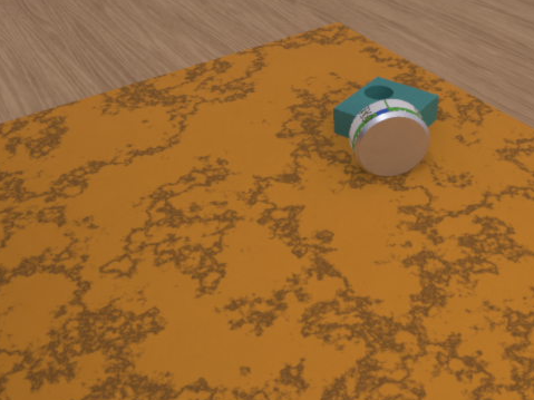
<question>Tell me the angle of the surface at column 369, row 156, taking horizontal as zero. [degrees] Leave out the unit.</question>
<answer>90</answer>
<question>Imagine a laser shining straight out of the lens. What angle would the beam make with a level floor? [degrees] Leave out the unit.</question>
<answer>38</answer>
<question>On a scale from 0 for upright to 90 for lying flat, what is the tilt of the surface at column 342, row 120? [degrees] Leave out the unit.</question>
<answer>0</answer>
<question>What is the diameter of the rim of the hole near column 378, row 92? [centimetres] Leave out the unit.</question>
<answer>4</answer>
